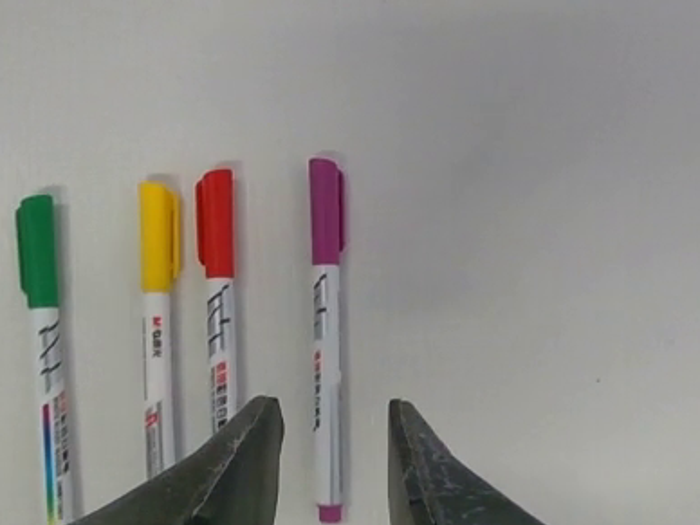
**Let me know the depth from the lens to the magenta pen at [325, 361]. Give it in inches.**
11 inches or so.

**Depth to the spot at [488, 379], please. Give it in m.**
It's roughly 0.28 metres from the lens.

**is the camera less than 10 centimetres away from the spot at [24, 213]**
no

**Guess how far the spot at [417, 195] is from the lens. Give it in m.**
Around 0.29 metres.

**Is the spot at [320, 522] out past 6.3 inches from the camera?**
yes

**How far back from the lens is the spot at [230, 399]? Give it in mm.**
The spot at [230, 399] sits about 268 millimetres away.

